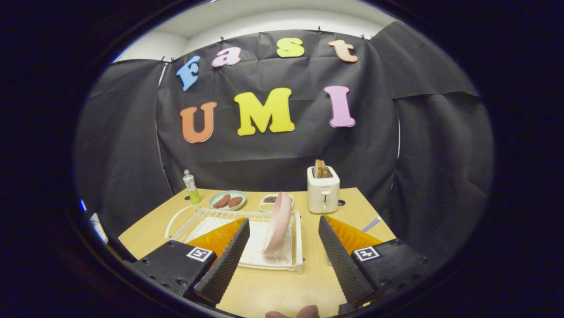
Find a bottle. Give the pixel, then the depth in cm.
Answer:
(191, 186), 62.2 cm

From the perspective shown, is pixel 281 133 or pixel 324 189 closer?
pixel 324 189

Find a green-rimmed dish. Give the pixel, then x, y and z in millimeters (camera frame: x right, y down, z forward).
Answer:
(227, 200), at (-311, 231, 680)

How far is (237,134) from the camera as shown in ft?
2.707

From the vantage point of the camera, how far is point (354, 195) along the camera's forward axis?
64.3 cm

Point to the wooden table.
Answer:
(282, 287)

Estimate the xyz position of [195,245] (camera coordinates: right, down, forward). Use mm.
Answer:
(-68, 72, 72)

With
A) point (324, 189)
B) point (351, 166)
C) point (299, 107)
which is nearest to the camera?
point (324, 189)

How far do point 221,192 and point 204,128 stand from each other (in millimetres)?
493

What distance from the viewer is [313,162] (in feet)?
2.831

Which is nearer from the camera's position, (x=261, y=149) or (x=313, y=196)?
(x=313, y=196)

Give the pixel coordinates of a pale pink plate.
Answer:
(279,223)

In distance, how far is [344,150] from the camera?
33.20 inches

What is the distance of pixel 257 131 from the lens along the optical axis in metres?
0.823

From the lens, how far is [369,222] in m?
0.427

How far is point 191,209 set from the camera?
0.589m

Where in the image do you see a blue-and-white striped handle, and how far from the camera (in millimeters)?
(371, 224), 259 millimeters

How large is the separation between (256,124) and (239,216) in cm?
58.8

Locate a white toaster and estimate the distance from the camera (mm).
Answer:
[323, 189], 528 mm

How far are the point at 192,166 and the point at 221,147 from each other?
1.025ft

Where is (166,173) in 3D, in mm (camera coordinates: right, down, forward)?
(-1015, 114, 874)

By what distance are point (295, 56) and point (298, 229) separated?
1.037m

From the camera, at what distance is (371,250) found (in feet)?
0.197
